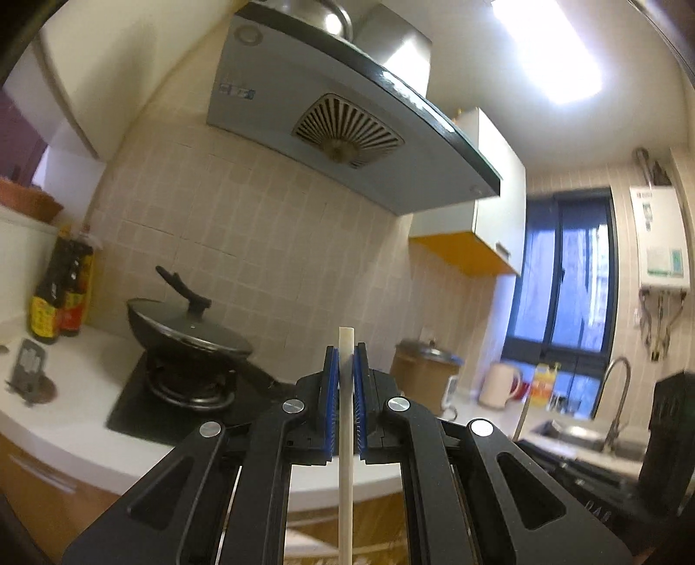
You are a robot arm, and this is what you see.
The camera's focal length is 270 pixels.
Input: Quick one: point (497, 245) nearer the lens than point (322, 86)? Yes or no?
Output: No
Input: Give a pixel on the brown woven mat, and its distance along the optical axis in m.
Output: I don't see a brown woven mat.
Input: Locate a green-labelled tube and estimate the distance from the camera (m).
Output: I can't tell, because I don't see any green-labelled tube.
